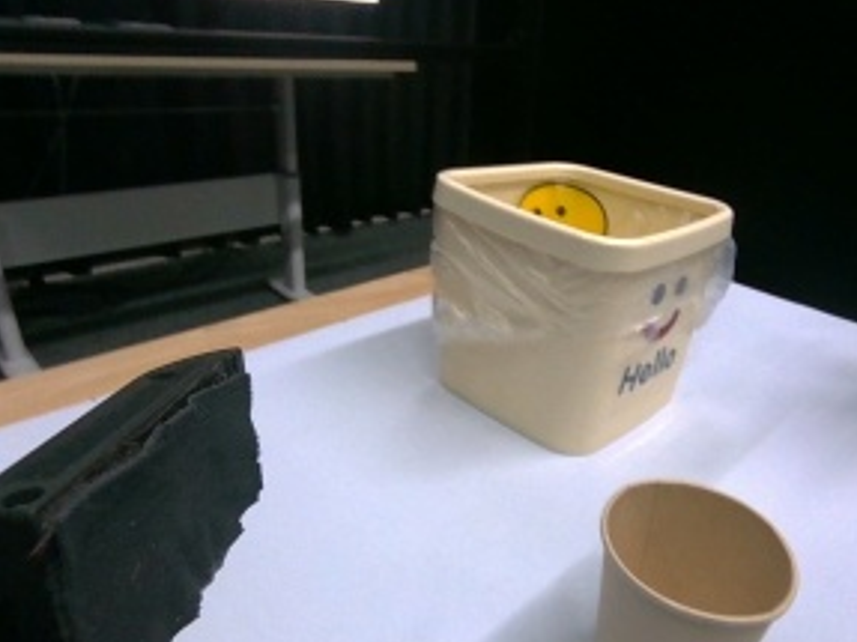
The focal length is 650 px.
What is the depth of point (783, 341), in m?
0.64
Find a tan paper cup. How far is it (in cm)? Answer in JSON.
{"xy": [697, 589], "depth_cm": 28.5}
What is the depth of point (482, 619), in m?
0.31
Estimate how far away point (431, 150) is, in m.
2.65
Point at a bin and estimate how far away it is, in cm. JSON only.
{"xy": [574, 303], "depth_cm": 37.1}
